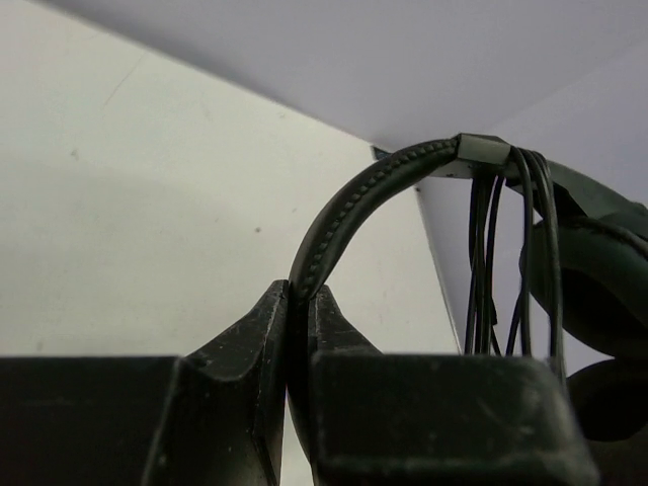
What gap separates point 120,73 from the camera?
17.16 inches

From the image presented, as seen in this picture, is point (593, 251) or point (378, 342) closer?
point (593, 251)

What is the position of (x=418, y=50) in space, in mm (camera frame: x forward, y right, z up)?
(547, 142, 272)

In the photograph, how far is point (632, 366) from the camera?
167mm

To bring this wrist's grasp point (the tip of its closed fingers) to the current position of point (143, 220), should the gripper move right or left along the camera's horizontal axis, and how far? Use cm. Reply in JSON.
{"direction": "left", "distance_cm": 16.8}

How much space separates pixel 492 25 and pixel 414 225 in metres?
0.335

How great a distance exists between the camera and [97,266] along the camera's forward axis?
0.353 meters

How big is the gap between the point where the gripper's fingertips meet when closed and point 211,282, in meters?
0.294

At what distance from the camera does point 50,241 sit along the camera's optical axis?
1.100 ft

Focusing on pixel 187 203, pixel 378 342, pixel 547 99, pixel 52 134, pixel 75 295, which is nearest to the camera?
pixel 75 295

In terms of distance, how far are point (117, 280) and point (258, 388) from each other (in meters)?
0.340

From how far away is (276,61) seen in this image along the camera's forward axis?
1.742 ft

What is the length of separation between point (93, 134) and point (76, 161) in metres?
0.038

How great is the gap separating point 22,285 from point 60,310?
0.033 meters

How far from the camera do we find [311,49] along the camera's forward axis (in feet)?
1.703

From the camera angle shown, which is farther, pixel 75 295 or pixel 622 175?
pixel 622 175

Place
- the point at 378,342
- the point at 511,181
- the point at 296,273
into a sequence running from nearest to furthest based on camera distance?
1. the point at 296,273
2. the point at 511,181
3. the point at 378,342

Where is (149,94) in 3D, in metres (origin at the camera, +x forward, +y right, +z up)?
(0.451, -0.191, 0.174)

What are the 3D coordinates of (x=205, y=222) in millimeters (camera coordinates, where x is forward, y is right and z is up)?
(442, -124, 27)

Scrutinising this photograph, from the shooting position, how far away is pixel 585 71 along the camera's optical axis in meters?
0.634

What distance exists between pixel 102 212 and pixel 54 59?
0.166m

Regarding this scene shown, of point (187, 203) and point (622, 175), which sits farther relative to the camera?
point (622, 175)

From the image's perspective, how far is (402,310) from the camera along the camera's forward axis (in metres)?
0.622

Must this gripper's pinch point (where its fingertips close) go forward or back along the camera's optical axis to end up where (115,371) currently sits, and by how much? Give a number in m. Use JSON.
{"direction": "back", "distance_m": 0.116}

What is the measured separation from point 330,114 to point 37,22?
15.47 inches

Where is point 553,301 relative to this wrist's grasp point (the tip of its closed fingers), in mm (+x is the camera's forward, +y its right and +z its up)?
(1, 96, -4)

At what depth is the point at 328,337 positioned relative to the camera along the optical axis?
0.090 metres
